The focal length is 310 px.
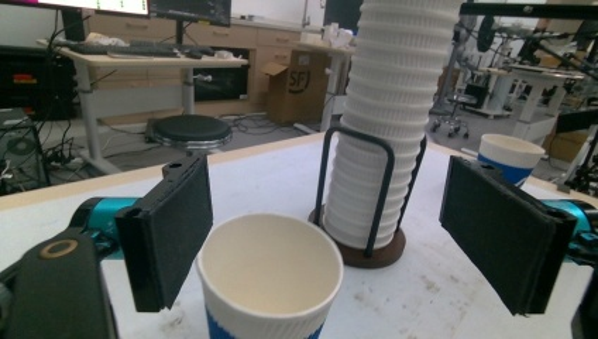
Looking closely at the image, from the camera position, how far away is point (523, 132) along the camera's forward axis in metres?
2.36

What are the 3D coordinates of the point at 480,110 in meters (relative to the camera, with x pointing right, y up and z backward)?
(2.429, 0.783, -4.085)

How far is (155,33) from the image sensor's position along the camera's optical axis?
2.08 m

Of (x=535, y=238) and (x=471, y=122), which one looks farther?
(x=471, y=122)

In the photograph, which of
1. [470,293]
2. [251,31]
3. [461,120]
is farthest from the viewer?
[461,120]

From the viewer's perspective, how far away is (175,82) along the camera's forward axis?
78.75 inches

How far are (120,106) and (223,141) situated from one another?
0.87m

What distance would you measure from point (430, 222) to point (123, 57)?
54.10 inches

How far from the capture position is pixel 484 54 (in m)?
3.73

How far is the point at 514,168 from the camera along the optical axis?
0.42m

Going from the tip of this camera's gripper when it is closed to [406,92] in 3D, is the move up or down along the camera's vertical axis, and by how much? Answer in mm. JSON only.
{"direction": "up", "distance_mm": 68}

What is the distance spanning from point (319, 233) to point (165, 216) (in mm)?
125

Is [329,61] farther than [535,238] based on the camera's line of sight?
Yes

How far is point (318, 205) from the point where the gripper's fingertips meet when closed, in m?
0.21

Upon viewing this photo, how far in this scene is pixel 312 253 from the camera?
18.7cm

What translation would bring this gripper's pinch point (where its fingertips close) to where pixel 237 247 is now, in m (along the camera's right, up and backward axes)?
(-0.048, -0.041, -0.076)

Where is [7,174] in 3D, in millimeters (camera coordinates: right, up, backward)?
(-1201, -21, -1253)

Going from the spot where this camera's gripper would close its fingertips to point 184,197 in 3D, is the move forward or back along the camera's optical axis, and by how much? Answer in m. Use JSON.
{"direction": "back", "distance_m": 0.032}

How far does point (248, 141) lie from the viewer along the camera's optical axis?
2321 mm

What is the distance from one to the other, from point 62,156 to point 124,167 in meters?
0.32

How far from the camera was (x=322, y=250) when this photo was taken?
0.18 meters

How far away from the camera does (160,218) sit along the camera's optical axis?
69 millimetres

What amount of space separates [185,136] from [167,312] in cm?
99.8

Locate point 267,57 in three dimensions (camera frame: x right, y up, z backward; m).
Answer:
(-0.300, 1.052, -2.875)

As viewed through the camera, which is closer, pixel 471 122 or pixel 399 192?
pixel 399 192

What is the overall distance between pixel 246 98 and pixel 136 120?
3.300 feet

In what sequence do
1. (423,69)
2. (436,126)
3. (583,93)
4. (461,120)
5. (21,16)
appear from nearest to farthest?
(423,69), (583,93), (21,16), (436,126), (461,120)
